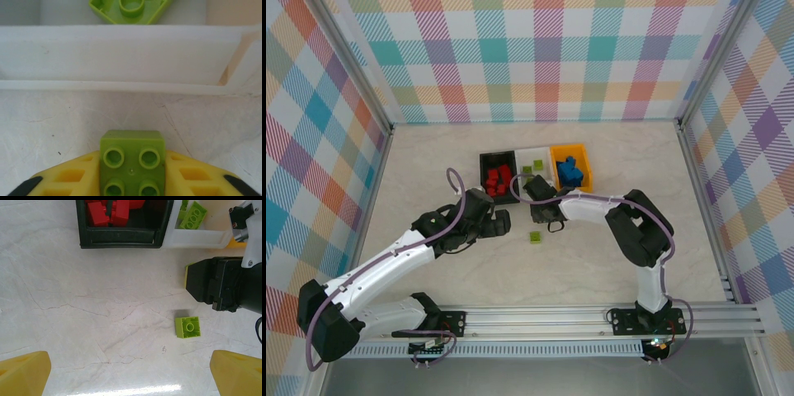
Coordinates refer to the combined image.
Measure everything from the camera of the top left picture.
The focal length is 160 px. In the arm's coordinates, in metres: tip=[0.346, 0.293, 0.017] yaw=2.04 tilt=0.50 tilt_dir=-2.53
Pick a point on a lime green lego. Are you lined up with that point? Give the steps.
Lime green lego: at (132, 161)
Spot straight below the gripper: (131, 158)
Offset right in the picture ≈ 0.001 m
Offset up in the picture ≈ 0.004 m
Picture right, in the arm's axes = (cos(yaw), sin(yaw)) = (cos(2.04), sin(2.04)) = (-0.452, 0.892)
Picture up, in the arm's axes = (-sin(yaw), cos(yaw)) = (-0.892, -0.452)
Move = offset right × picture right + offset up × picture up = 0.001 × (-0.452, 0.892) + 0.004 × (-0.892, -0.452) = (-0.004, -0.001) m
Target = tip + move = (0.346, 0.293) + (-0.004, -0.001) = (0.342, 0.292) m
Distance to move = √((-0.004)² + (-0.001)²) = 0.004 m
Lined up (within 0.02 m)? 0.004 < 0.02, so yes
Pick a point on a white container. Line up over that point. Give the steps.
White container: at (122, 53)
Spot straight below the gripper: (131, 158)
Offset right in the picture ≈ 0.001 m
Offset up in the picture ≈ 0.050 m
Picture right, in the arm's axes = (cos(yaw), sin(yaw)) = (cos(2.04), sin(2.04)) = (-0.452, 0.892)
Picture up, in the arm's axes = (-sin(yaw), cos(yaw)) = (-0.892, -0.452)
Move = offset right × picture right + offset up × picture up = 0.001 × (-0.452, 0.892) + 0.050 × (-0.892, -0.452) = (-0.045, -0.022) m
Target = tip + move = (0.346, 0.293) + (-0.045, -0.022) = (0.301, 0.271) m
Distance to move = √((-0.045)² + (-0.022)²) = 0.050 m
Lined up already (within 0.02 m)? 0.050 ≥ 0.02, so no
